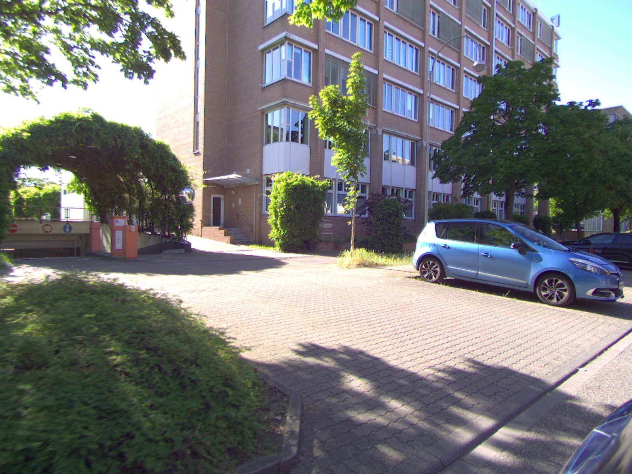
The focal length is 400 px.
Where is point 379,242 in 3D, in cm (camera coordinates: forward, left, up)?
(1907, -295, -22)

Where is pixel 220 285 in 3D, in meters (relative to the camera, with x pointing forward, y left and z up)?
(7.55, 1.82, -0.90)

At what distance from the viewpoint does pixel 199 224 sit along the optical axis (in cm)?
2456

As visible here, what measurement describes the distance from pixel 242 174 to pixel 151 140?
20.4 ft

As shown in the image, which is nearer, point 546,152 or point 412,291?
point 412,291

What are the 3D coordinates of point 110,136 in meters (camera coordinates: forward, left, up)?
(14.82, 7.91, 3.72)

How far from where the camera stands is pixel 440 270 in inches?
401

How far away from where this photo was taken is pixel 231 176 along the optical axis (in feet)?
74.4

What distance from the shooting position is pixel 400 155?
29.6 meters

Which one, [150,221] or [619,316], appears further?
[150,221]

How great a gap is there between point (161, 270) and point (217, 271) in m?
1.34

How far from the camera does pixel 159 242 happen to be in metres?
19.2

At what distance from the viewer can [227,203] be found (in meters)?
25.3

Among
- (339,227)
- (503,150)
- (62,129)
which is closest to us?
(62,129)

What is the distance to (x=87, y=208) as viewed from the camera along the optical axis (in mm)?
27233

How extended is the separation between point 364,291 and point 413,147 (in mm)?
24993

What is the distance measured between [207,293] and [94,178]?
2258 centimetres

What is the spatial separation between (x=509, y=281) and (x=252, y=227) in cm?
1627

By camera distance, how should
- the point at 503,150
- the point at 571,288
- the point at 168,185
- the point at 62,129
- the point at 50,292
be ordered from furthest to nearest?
the point at 503,150 > the point at 168,185 > the point at 62,129 > the point at 571,288 > the point at 50,292

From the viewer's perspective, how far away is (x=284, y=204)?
17.6 m

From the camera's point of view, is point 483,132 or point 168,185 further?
point 483,132

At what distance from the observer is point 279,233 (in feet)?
58.9

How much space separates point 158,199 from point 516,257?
1531 centimetres
